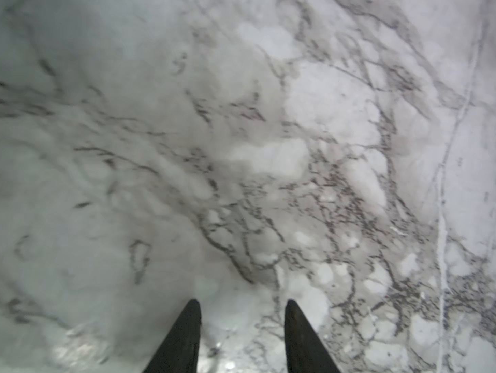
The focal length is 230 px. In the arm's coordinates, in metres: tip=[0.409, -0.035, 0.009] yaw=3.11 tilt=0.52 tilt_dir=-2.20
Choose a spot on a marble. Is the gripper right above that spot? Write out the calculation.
Marble: pixel (243, 141)
Going straight down, the gripper lands at: (232, 303)
Offset right in the image: about 0.006 m
Offset up in the image: about 0.067 m
Image right, in the arm's axes = (cos(yaw), sin(yaw)) = (cos(3.11), sin(3.11)) = (-1.000, 0.032)
Image up, in the arm's axes = (-sin(yaw), cos(yaw)) = (-0.032, -1.000)
Move = offset right * image right + offset up * image up = 0.006 * (-1.000, 0.032) + 0.067 * (-0.032, -1.000) = (-0.008, -0.067) m
Target = tip + move = (0.409, -0.035) + (-0.008, -0.067) = (0.401, -0.102) m
Length of the move = sqrt((-0.008)^2 + (-0.067)^2) = 0.067 m
Lined up (within 0.02 m)? 0.067 >= 0.02, so no
